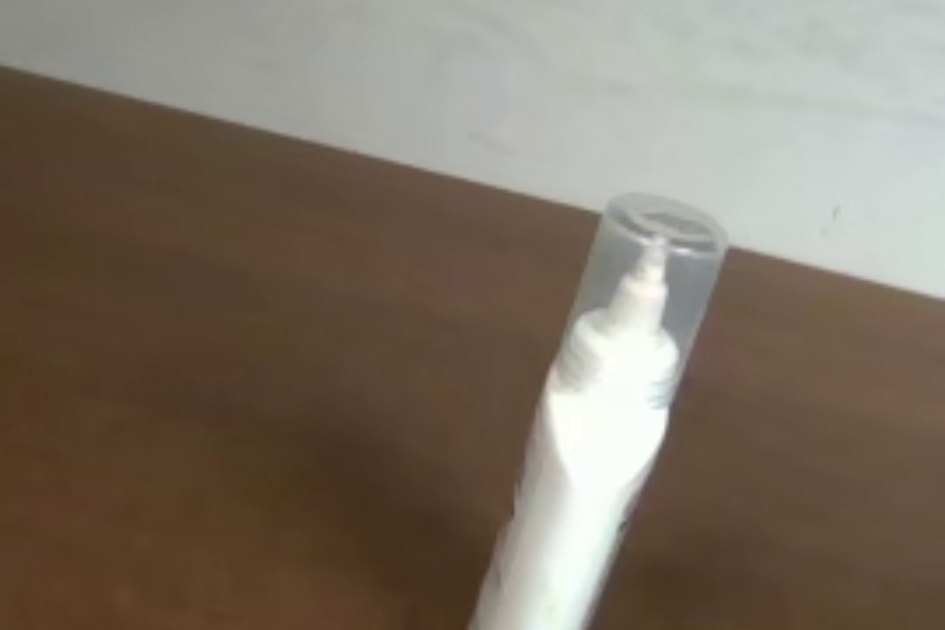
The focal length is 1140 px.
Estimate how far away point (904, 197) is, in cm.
61.0
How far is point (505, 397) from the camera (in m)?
0.45
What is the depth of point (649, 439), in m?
0.27
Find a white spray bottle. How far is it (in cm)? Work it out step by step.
Pixel: (659, 246)
Endpoints: (530, 442), (643, 479)
Size in the image = sqrt((643 - 530)^2 + (479 - 442)^2) = 119 px
True size ≈ 2.8 cm
Depth = focal length * true size / size in the image = 1140 * 2.8 / 119 = 26.8 cm
